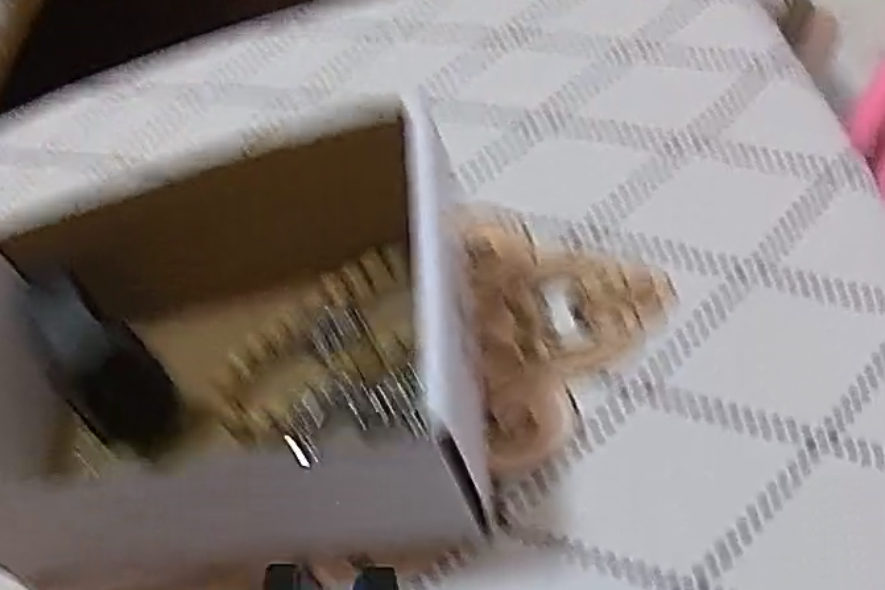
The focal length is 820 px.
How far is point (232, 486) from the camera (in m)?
0.21
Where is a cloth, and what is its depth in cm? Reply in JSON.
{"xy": [769, 578], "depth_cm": 20.0}
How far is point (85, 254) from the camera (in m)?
0.30
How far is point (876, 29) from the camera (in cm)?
58.5
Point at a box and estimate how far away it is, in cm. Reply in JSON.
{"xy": [190, 256], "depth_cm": 30.4}
